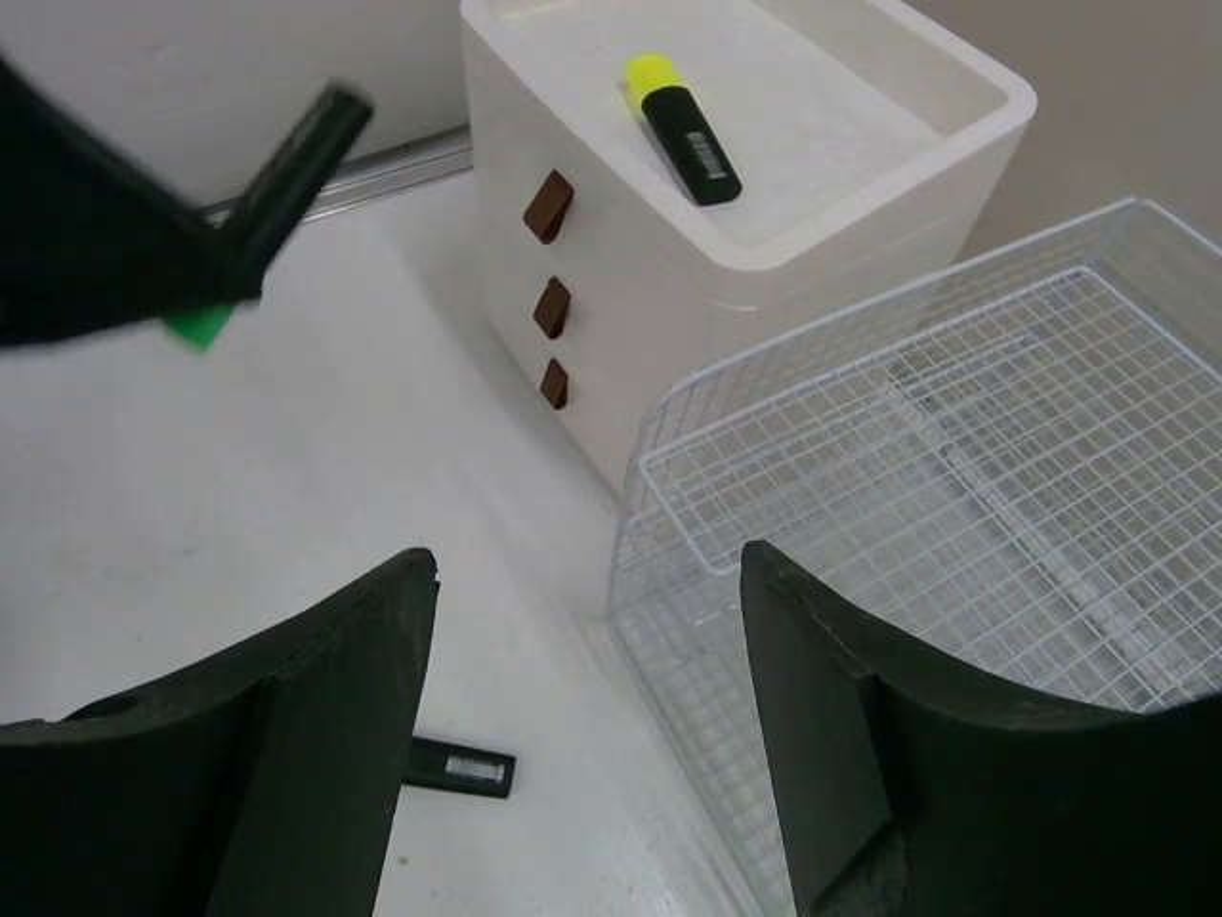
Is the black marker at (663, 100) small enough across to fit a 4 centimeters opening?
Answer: yes
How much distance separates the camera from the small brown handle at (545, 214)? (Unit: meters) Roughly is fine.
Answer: 0.41 meters
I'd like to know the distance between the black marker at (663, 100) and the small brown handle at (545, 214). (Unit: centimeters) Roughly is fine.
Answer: 8 centimeters
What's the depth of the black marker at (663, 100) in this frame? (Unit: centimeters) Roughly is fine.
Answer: 37 centimeters
